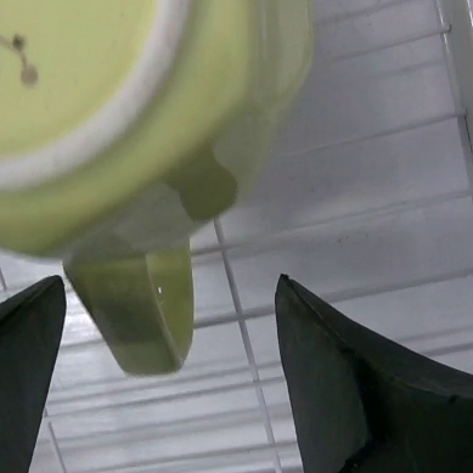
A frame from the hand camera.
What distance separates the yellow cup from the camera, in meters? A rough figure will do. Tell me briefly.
Roughly 0.05 m from the viewpoint.
